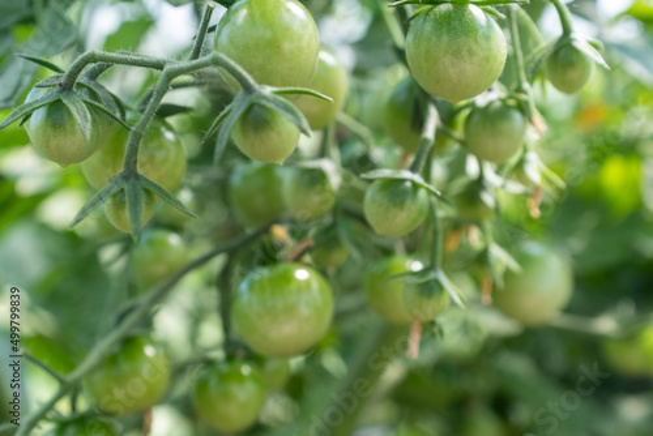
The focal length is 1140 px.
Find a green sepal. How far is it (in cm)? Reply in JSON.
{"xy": [77, 111], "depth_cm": 25.1}
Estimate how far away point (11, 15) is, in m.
0.385
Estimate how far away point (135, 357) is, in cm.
34.6
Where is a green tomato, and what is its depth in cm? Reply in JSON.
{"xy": [149, 157], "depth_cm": 28.2}
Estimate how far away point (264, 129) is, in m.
0.248
